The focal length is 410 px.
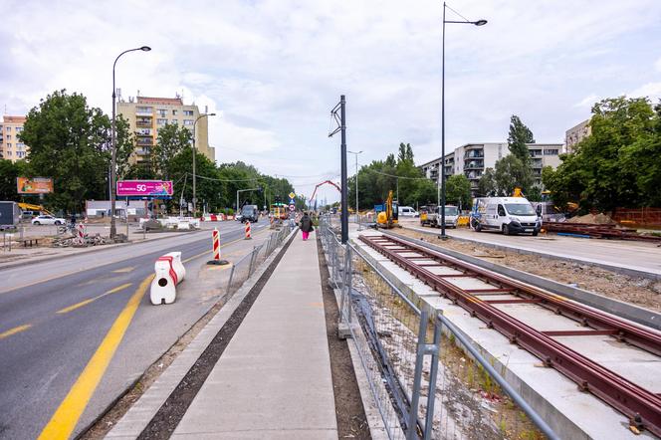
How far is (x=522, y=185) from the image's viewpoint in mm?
64250

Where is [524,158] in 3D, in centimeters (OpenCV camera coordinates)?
(3223, -1019, 6881)

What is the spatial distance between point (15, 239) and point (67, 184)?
134 feet

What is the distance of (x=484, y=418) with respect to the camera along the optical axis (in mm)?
3705

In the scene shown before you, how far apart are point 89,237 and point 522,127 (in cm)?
6740

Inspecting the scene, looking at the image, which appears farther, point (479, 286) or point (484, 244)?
point (484, 244)

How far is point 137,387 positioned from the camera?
4238 millimetres

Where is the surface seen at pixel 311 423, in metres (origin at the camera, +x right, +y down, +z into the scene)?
(-0.16, 1.63, 3.32)

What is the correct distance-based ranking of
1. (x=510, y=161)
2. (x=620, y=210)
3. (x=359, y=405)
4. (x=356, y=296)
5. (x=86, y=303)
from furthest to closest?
1. (x=510, y=161)
2. (x=620, y=210)
3. (x=86, y=303)
4. (x=356, y=296)
5. (x=359, y=405)

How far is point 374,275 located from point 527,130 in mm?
76665

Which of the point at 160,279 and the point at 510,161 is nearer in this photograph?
the point at 160,279

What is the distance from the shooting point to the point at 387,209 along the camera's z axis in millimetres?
35562

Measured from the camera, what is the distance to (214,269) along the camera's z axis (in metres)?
12.6

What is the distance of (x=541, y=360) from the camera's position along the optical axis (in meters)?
5.04

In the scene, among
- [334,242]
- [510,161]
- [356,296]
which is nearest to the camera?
[356,296]

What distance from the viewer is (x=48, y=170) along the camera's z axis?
6131 centimetres

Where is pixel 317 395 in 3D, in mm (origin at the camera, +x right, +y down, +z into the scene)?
(-124, 1624, 3820)

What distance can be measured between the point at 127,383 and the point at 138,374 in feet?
0.81

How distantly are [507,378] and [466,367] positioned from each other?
687 mm

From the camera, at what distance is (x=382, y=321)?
4672 mm

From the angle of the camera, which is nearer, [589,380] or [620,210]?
[589,380]

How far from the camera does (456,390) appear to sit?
4.20 meters

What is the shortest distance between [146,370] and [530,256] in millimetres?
14272
